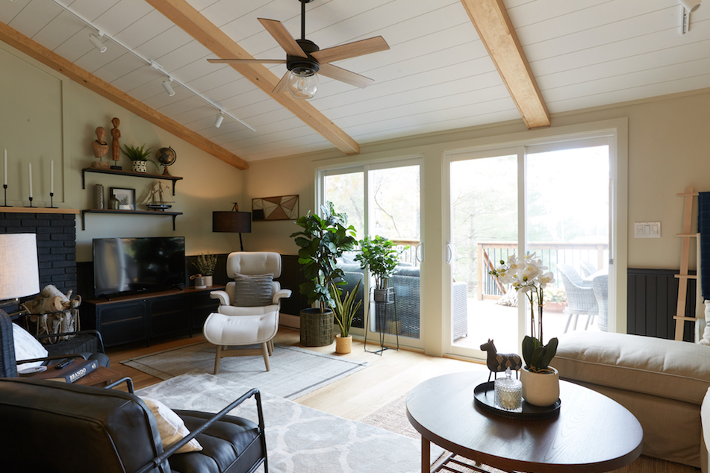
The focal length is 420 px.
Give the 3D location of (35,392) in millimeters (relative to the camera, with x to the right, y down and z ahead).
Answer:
(-878, 428, 1150)

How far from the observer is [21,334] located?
8.23 feet

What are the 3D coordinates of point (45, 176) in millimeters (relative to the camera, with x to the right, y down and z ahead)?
(-3024, -587, 4113)

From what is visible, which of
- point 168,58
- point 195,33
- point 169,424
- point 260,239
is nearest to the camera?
point 169,424

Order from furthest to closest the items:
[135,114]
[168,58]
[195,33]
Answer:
[135,114] → [168,58] → [195,33]

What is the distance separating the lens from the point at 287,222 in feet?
18.1

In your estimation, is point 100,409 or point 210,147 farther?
point 210,147

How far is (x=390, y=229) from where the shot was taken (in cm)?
454

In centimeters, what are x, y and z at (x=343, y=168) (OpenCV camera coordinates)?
(-13, -80, 490)

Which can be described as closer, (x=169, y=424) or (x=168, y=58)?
(x=169, y=424)

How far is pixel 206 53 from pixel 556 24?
267cm

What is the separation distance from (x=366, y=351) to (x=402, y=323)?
0.48 meters

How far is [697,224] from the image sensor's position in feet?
9.45

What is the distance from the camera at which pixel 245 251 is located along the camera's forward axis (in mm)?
6061

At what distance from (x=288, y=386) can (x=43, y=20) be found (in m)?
3.64

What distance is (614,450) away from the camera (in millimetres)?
1423

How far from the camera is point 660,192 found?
303cm

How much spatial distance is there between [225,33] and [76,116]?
7.49ft

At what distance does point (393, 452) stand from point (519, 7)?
8.75 feet

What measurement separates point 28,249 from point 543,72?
3.25m

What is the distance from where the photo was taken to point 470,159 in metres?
3.98

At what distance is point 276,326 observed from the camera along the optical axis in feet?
12.4

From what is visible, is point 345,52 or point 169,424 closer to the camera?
point 169,424
